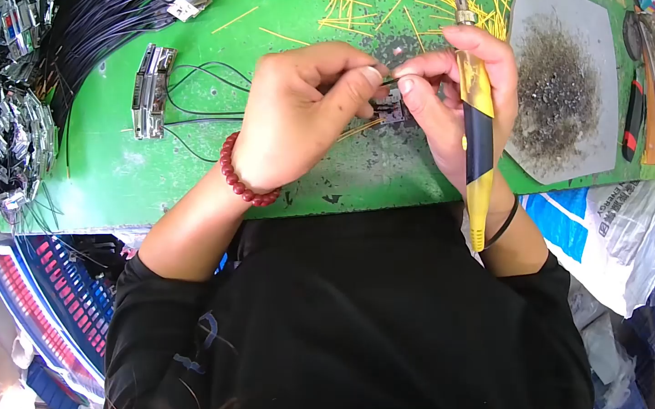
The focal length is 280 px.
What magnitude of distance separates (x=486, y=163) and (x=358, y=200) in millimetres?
157

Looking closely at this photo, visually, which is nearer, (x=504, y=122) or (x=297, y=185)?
(x=504, y=122)

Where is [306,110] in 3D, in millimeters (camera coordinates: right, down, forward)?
(-12, -53, 153)

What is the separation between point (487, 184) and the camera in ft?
0.507

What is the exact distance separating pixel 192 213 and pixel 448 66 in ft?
0.712

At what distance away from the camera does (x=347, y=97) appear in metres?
0.158

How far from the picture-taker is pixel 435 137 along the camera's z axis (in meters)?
0.169

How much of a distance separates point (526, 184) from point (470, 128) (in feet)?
0.703

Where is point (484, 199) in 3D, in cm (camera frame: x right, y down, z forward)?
(10.0, -0.3, 15.9)

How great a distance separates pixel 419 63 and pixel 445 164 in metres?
0.072

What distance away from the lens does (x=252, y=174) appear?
0.172 m

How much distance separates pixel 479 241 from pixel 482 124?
3.08 inches

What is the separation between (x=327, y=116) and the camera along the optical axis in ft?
0.517

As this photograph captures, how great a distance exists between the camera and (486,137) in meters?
0.148

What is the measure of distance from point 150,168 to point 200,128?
3.34 inches

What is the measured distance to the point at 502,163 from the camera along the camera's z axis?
0.913ft

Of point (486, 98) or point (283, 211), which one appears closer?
point (486, 98)

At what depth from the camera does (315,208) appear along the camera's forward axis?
299mm

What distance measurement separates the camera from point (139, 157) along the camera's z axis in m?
0.270

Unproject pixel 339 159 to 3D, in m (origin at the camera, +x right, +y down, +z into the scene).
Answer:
(0.012, -0.045, 0.277)
